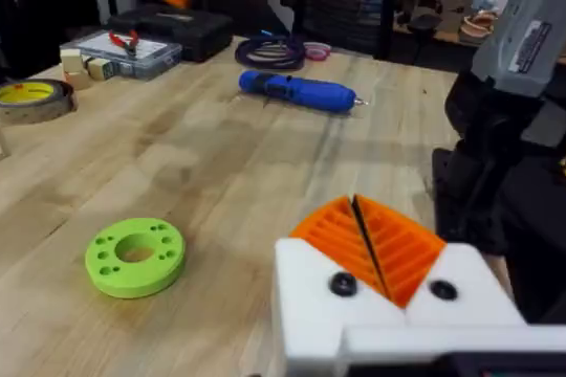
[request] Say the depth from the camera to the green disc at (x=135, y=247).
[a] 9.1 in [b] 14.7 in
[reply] [b] 14.7 in
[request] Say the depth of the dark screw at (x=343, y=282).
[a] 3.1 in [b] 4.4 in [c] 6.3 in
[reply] [b] 4.4 in
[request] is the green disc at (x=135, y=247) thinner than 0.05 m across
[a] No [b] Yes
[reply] [a] No
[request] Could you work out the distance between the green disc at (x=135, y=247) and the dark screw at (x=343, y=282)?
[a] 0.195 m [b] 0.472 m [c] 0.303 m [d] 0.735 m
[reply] [c] 0.303 m
